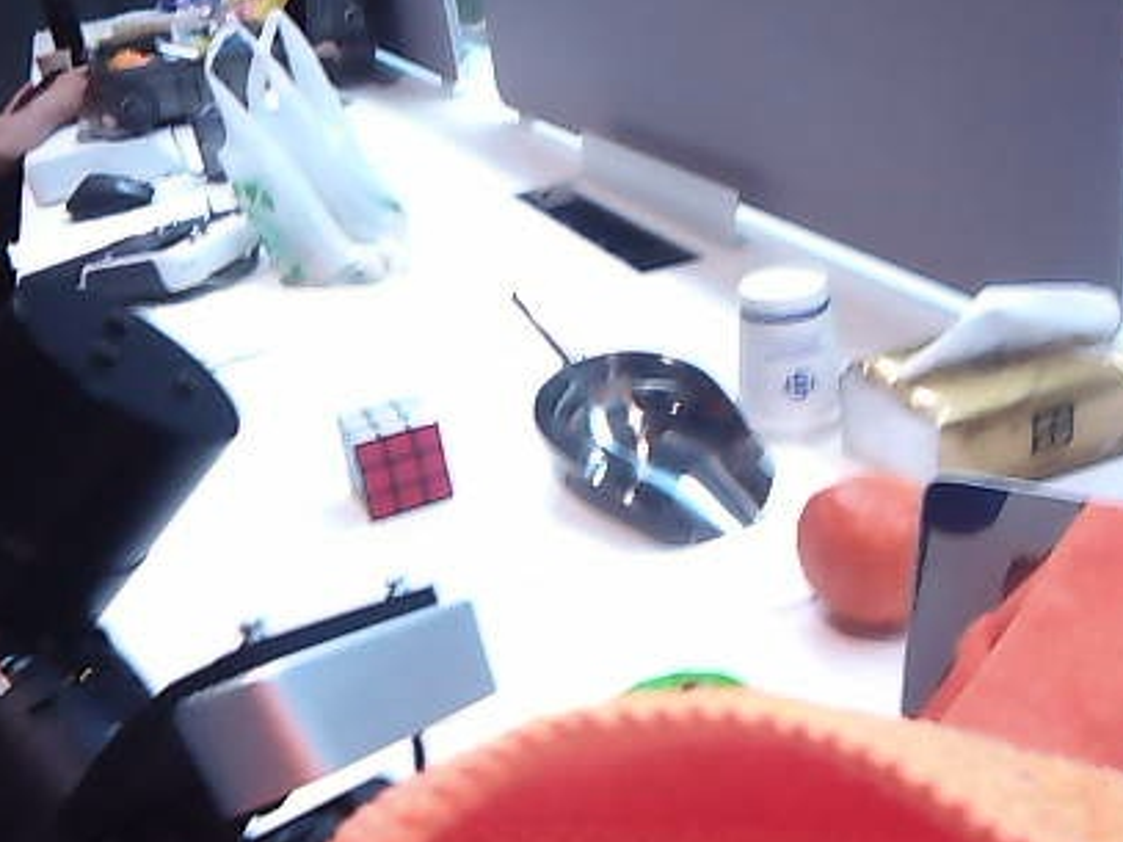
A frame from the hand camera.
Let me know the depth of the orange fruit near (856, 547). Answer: 0.577m
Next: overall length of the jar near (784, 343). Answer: 0.107m
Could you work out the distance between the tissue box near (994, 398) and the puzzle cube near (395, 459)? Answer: 0.345m
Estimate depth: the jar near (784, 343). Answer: 0.770m
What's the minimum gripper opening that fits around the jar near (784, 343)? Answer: 0.061m
